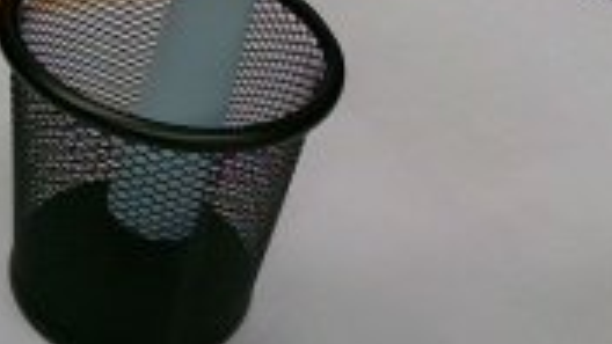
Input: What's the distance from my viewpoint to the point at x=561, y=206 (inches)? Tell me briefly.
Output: The depth is 14.2 inches.
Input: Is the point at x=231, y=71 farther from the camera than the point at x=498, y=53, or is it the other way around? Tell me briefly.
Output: Looks like the point at x=498, y=53.
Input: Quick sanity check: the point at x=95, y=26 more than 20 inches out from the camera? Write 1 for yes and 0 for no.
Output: 0
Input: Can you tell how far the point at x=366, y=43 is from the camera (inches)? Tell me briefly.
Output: The point at x=366, y=43 sits about 16.6 inches away.
